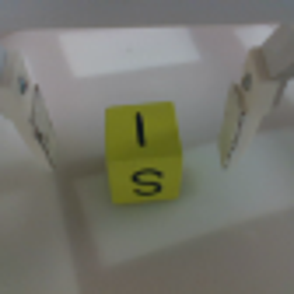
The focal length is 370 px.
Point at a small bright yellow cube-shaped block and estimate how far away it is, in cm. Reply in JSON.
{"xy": [145, 148], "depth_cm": 15.7}
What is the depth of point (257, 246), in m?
0.168
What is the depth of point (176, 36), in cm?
27.7
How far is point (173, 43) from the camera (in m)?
0.271
